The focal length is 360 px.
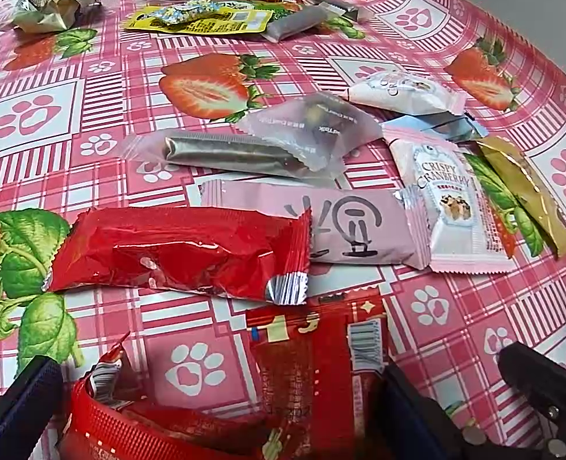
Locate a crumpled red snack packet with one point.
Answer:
(220, 449)

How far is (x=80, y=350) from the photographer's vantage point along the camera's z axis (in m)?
0.101

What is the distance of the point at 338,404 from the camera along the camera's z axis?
0.089 m

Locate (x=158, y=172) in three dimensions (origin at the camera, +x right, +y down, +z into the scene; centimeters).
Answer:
(-5.6, -2.7, 15.5)

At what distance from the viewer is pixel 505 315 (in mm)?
142

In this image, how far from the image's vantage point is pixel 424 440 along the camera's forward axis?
0.071 m

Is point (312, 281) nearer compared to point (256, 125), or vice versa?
point (312, 281)

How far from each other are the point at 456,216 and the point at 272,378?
10.8cm

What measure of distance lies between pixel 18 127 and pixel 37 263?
0.108 m

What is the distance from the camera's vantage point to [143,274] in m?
0.113

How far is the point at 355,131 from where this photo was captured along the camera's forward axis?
17.0 cm

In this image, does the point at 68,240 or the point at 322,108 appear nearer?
the point at 68,240

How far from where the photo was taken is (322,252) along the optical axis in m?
0.132

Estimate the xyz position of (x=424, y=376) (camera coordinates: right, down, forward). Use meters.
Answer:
(0.056, 0.053, 0.119)

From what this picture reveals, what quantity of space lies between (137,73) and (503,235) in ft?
0.807

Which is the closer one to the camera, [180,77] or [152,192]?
[152,192]

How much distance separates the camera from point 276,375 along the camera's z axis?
0.307 feet

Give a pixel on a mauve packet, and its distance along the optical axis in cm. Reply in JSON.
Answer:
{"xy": [359, 223], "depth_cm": 13.9}

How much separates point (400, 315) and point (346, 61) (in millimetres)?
211
